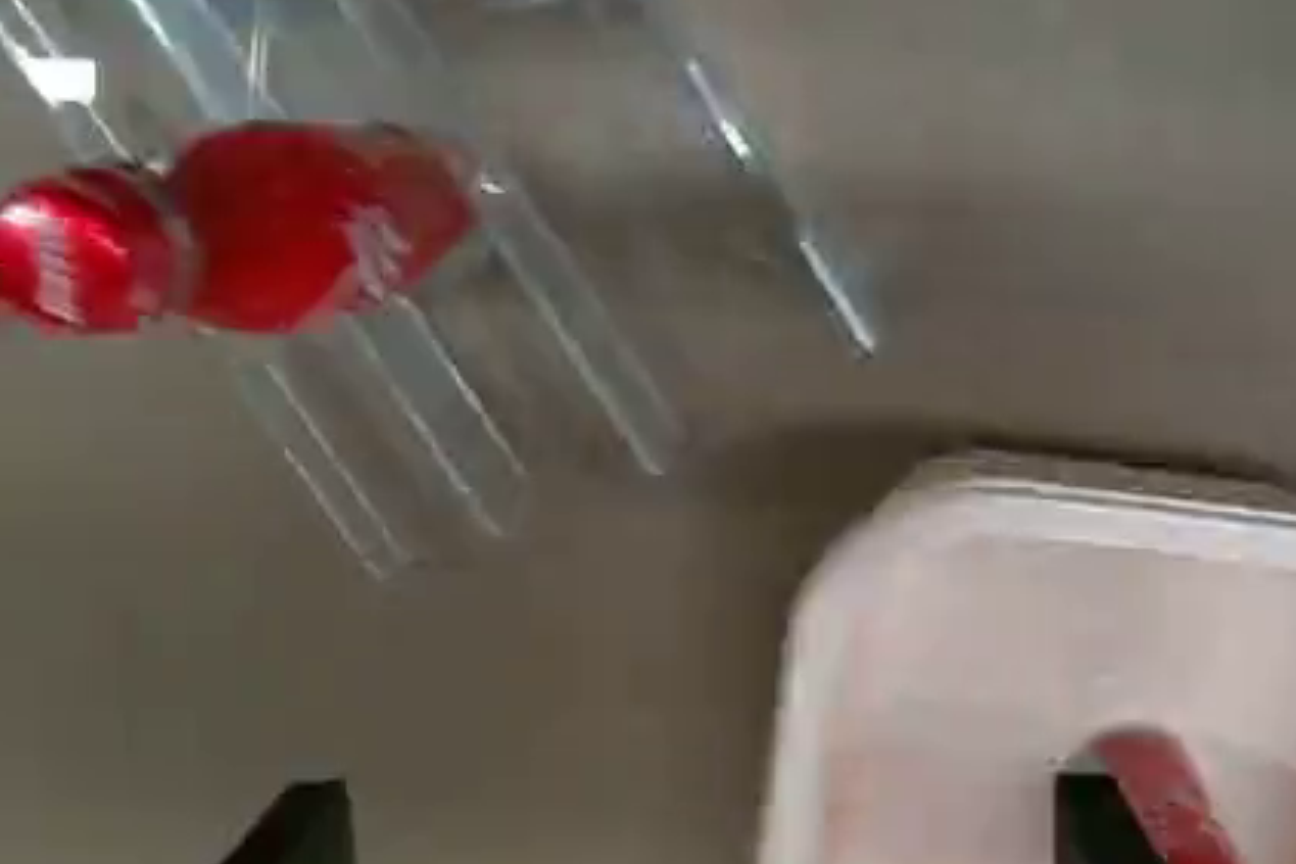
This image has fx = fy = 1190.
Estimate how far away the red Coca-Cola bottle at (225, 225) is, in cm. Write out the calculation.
Physical size ≈ 4.4 cm
Endpoints: (202, 142), (253, 328)
Size in the image = √((253 − 202)² + (328 − 142)²) = 193 px
Distance from the camera = focal length × physical size ÷ size in the image = 1190 × 4.4 ÷ 193 = 27.1 cm
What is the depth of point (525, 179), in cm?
47.8
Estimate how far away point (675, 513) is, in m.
0.501
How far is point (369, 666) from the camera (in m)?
0.527
